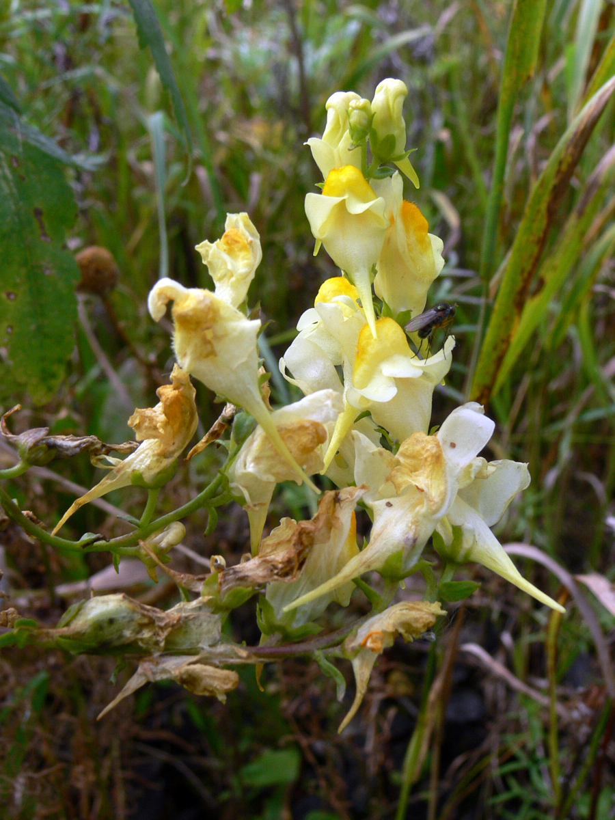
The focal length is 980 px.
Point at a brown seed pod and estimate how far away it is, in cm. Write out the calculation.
Position in the image: (97, 270)
Edge pixels: (91, 245), (103, 296)
Span in pixels = sqrt((103 - 91)**2 + (296 - 245)**2) = 52 px
Physical span ~ 1.0 cm
Distance = focal length * physical span / span in pixels = 980 * 1.0 / 52 = 18.8 cm
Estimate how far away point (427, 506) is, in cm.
10.1
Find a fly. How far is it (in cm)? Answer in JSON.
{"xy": [432, 321], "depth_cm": 11.6}
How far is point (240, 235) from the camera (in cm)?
10.9
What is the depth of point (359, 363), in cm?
10.8
